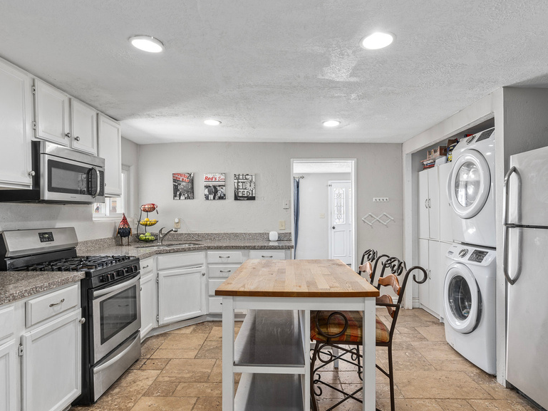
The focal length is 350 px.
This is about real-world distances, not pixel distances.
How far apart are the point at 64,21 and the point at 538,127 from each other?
10.2 ft

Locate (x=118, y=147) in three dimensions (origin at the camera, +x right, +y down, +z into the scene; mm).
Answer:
(-1527, -570, 3444)

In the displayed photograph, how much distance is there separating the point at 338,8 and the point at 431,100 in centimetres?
168

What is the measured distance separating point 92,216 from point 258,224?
6.46 feet

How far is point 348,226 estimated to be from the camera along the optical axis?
746 centimetres

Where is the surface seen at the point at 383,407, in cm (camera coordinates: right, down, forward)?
(69, 128, 216)

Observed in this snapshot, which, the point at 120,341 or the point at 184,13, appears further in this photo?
the point at 120,341

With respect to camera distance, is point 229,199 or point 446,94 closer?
point 446,94

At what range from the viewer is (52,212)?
2.91 meters

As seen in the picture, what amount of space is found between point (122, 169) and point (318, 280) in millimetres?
3282

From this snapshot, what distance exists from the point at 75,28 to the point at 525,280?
2982 mm

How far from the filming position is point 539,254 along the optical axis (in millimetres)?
2118

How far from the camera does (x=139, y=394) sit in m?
2.35

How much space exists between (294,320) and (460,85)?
2107 mm

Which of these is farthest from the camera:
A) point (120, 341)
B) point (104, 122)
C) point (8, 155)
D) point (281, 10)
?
point (104, 122)

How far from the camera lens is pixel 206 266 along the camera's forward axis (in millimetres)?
3993

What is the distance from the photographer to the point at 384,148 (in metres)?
4.73

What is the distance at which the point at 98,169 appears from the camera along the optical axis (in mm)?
2982

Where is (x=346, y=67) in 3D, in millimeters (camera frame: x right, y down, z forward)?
(463, -877, 2243)

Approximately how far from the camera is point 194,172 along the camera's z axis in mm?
4614

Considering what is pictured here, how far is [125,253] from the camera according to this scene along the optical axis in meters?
3.20

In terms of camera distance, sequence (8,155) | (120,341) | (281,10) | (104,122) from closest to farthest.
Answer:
(281,10) → (8,155) → (120,341) → (104,122)

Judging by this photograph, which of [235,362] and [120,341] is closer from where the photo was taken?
[235,362]
